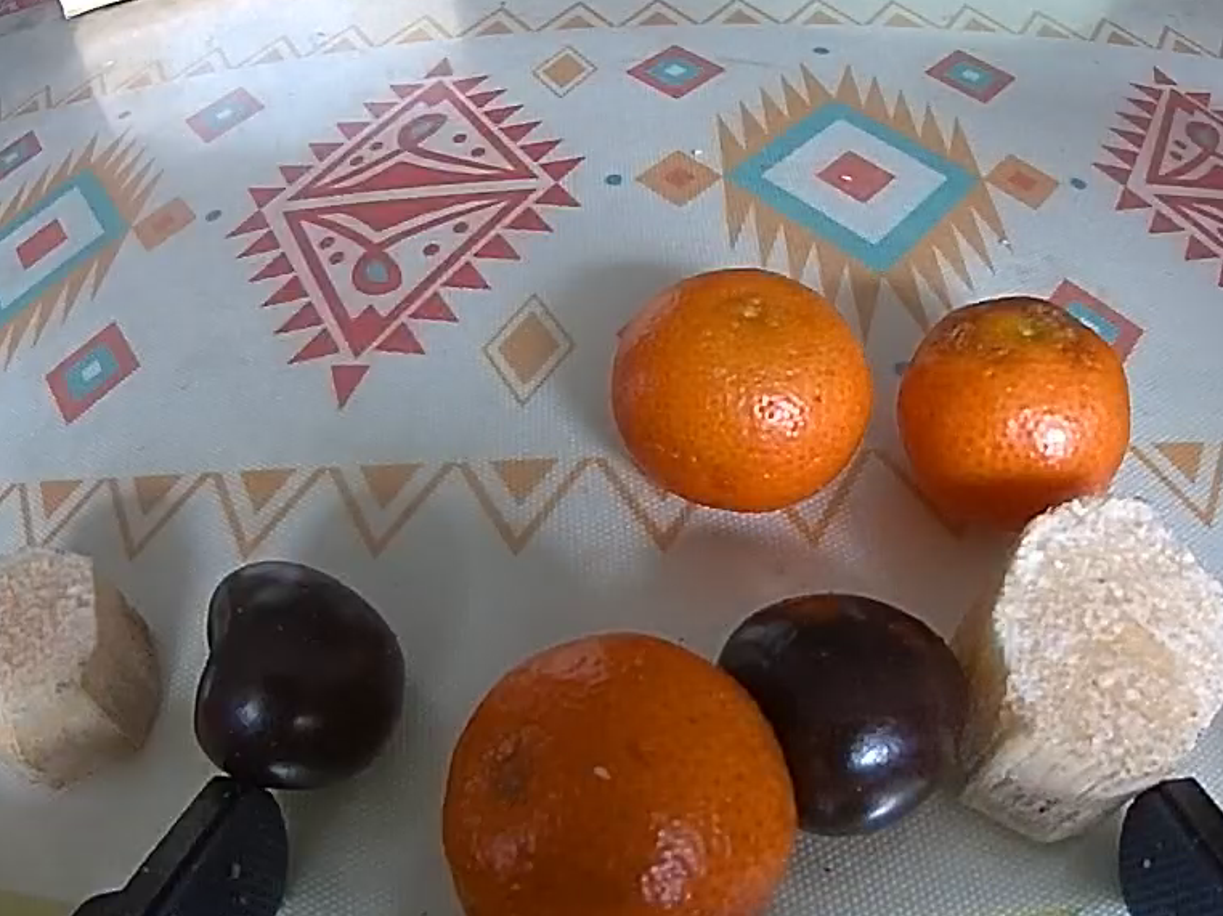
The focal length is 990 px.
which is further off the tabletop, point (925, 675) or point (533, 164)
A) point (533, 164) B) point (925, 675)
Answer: B
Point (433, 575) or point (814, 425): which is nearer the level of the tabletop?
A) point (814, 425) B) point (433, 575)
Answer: B
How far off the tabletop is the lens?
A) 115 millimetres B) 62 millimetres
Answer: A
